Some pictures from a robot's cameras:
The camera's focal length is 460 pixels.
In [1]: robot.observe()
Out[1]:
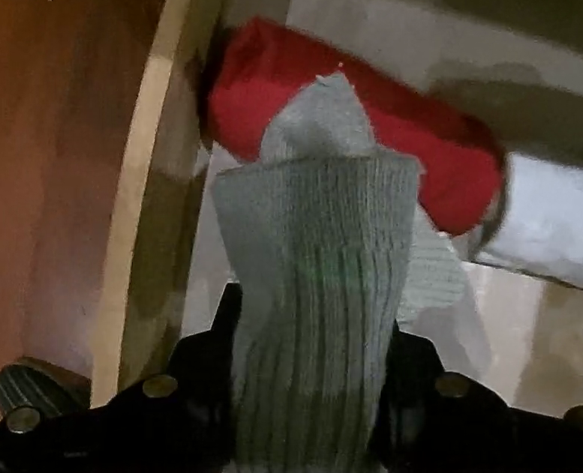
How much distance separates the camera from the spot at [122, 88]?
479mm.
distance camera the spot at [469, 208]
185mm.
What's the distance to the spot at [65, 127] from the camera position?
477mm.
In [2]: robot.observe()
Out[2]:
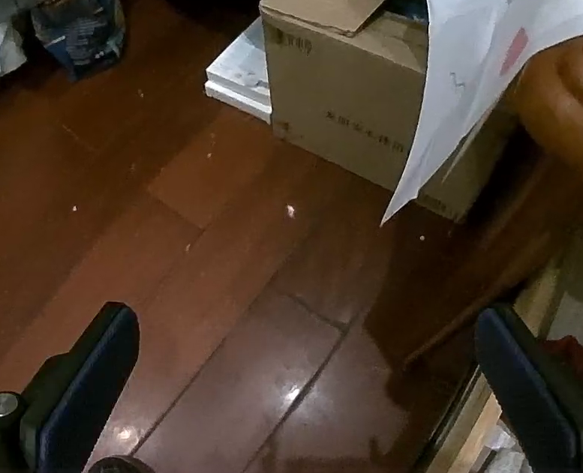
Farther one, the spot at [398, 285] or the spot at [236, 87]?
The spot at [236, 87].
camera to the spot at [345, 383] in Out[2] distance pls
528mm.
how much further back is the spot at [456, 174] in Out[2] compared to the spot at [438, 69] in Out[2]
190mm.
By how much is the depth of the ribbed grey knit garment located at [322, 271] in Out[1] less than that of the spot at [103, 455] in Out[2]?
408mm.
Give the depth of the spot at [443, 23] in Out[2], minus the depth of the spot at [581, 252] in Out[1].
153mm.
